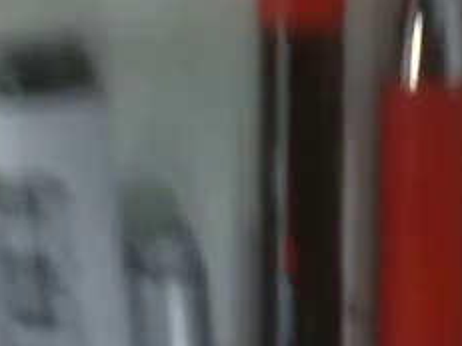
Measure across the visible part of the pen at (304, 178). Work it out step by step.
Physical size ≈ 1.1 cm
Edge pixels: (261, 178), (341, 179)
Size in the image = √((341 - 261)² + (179 - 178)²) = 80 px
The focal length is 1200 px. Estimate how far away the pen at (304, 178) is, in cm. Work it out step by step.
Depth = focal length · physical size / size in the image = 1200 · 1.1 / 80 = 16.5 cm
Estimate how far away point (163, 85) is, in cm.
17.3
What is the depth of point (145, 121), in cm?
17.4
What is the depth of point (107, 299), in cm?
17.0
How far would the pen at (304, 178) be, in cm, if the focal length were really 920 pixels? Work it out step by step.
Depth = focal length · physical size / size in the image = 920 · 1.1 / 80 = 12.7 cm
